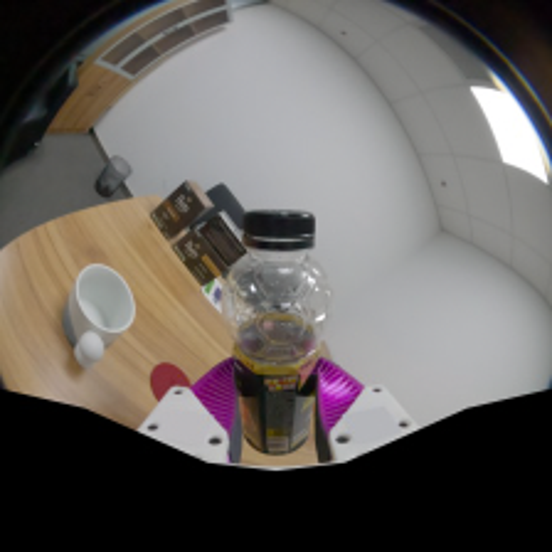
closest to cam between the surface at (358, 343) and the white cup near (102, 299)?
white cup near (102, 299)
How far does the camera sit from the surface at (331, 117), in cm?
142.2
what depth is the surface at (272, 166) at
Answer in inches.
61.8
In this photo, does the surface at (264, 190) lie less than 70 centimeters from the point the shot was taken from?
no
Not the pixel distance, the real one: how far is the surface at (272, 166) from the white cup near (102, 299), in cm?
163.8
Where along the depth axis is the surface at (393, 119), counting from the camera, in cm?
143.0
